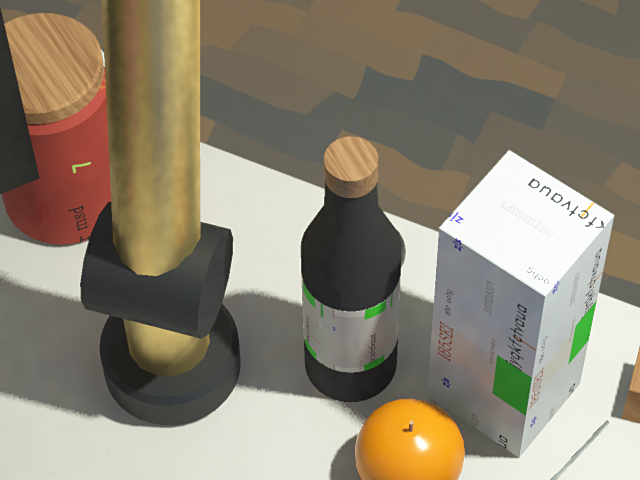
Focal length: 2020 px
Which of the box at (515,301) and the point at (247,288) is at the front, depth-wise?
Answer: the box at (515,301)
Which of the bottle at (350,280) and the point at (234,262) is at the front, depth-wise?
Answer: the bottle at (350,280)
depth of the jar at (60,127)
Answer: approx. 1.3 m
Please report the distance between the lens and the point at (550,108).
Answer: approx. 2.4 m
